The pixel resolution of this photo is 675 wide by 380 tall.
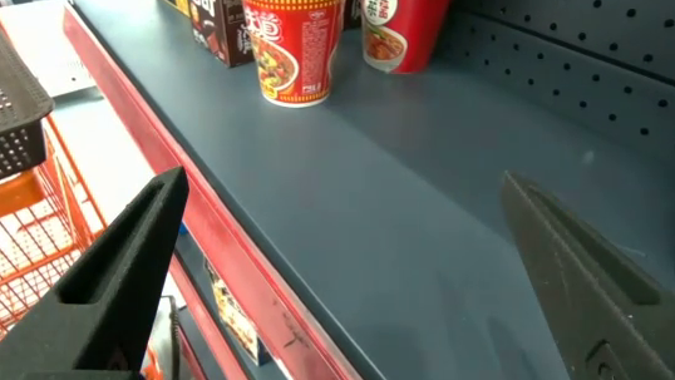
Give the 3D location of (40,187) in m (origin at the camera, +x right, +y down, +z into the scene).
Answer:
(-0.385, -0.003, 0.507)

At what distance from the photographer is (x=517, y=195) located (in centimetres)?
11.4

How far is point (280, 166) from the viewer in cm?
32.6

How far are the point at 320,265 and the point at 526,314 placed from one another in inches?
4.91

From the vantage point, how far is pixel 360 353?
0.221 m

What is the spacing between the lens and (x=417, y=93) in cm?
41.5

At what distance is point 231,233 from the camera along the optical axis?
285 mm

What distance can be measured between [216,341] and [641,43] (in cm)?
63.2

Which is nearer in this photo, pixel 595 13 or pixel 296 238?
pixel 296 238

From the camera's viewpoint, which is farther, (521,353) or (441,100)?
(441,100)

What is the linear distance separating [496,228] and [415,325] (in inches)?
3.85

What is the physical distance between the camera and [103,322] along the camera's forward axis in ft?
0.232

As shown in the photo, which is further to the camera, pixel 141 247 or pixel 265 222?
pixel 265 222

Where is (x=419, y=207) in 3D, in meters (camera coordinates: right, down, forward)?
(0.059, 0.013, 0.298)

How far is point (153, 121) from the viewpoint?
14.32 inches

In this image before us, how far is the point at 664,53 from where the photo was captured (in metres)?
0.338

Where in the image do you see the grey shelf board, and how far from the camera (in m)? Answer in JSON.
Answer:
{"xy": [419, 245], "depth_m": 0.274}

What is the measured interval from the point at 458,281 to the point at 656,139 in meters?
0.244
